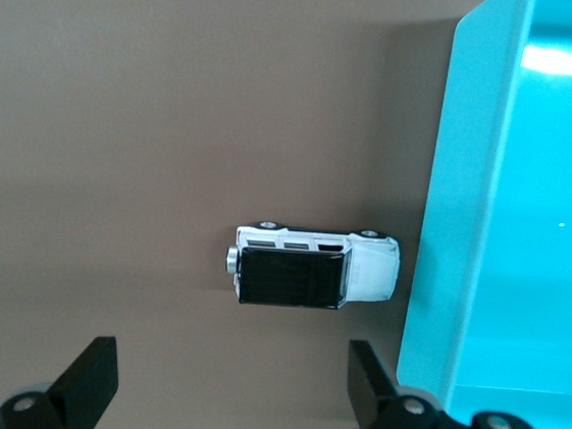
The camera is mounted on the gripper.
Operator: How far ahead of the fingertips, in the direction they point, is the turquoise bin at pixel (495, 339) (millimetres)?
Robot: 163 millimetres.
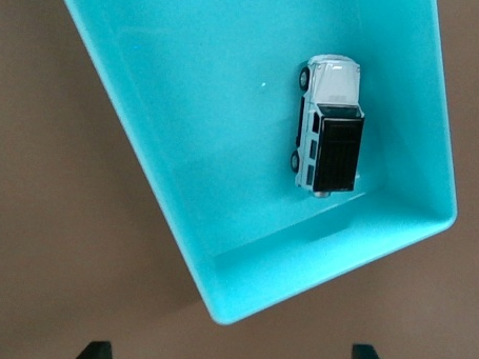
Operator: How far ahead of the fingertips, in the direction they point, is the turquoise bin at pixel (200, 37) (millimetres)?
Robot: 213 millimetres.
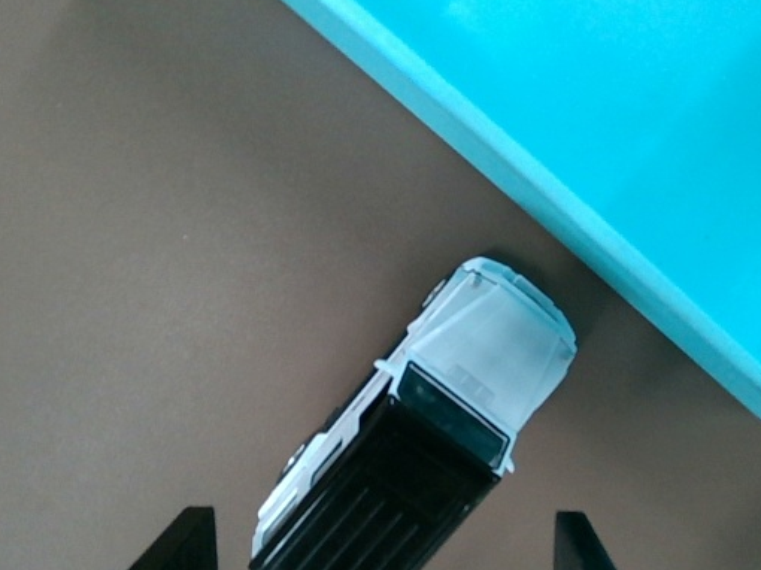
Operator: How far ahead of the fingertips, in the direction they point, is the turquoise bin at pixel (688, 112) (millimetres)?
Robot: 53 millimetres.
